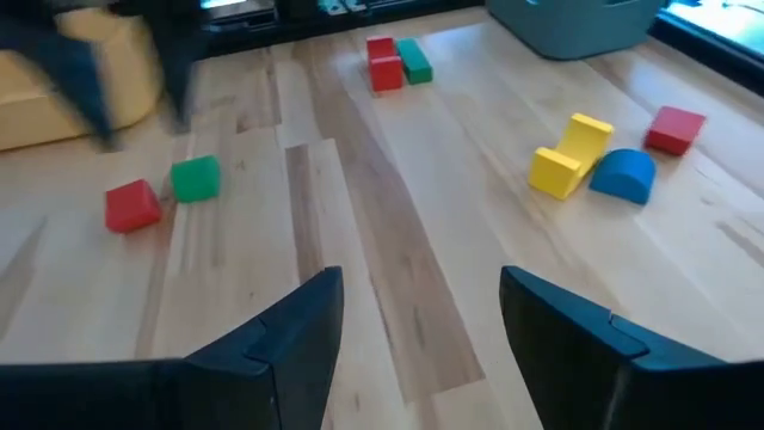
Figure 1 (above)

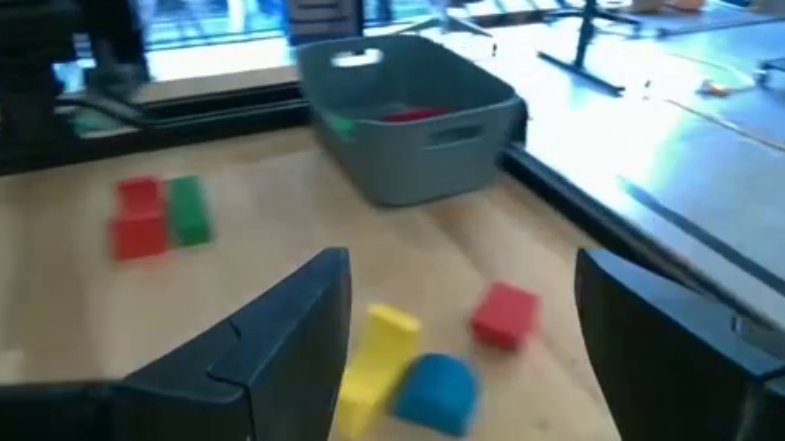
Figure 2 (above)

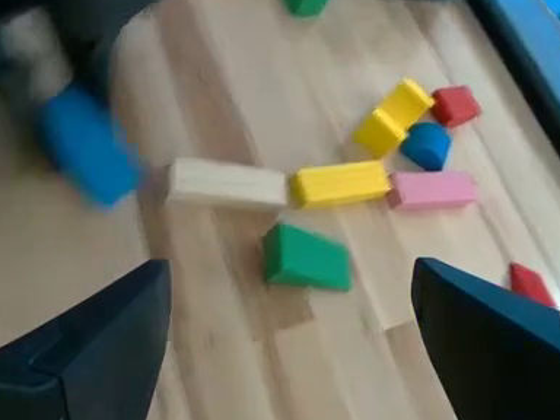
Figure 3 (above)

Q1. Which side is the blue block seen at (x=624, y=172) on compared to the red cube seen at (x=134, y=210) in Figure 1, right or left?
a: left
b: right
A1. b: right

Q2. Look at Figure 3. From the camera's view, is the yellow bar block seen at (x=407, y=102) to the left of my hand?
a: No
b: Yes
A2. a: No

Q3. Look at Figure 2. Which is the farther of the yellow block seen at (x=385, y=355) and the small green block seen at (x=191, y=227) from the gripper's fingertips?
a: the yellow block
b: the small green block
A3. b: the small green block

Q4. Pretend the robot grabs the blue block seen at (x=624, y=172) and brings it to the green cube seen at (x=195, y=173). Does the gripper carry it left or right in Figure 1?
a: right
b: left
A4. b: left

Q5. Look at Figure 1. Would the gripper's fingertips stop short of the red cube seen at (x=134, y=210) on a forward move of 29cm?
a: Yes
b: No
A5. b: No

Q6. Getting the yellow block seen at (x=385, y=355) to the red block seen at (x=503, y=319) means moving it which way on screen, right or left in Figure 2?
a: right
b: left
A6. a: right

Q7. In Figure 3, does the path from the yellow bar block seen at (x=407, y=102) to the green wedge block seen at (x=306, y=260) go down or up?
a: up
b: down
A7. b: down

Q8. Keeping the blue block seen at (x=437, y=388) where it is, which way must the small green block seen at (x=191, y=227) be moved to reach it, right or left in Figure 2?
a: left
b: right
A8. b: right

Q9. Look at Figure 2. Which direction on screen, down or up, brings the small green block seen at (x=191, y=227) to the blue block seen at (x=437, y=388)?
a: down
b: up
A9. a: down

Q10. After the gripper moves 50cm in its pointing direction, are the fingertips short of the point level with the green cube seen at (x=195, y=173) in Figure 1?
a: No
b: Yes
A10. a: No

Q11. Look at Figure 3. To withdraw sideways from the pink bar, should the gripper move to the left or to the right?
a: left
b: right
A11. a: left

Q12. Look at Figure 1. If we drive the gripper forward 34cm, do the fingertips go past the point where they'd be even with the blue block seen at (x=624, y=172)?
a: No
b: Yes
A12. b: Yes

